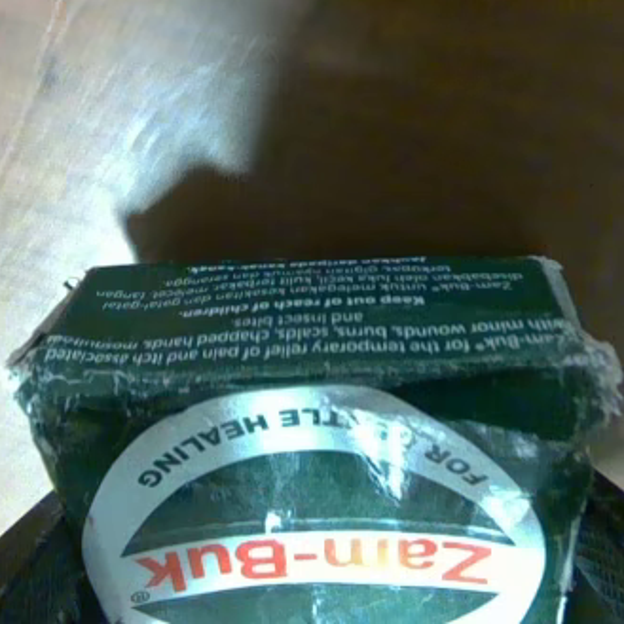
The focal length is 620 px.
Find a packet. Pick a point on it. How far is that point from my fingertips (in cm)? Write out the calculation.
Where the fingertips would meet: at (302, 505), depth ≈ 9.5 cm
Packet: at (315, 422), depth ≈ 6.1 cm
Ahead = object depth − fingertip depth = 6.1 − 9.5 = -3.4 cm
Right of the fingertips ≈ 0.1 cm
Down from the fingertips ≈ -2.1 cm
Total distance = √(ahead² + right² + down²) = √((-3.4)² + 0.1² + (-2.1)²) = 4.0 cm
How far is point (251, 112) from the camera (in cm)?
8.1
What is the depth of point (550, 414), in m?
0.06
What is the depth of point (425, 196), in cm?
8.2
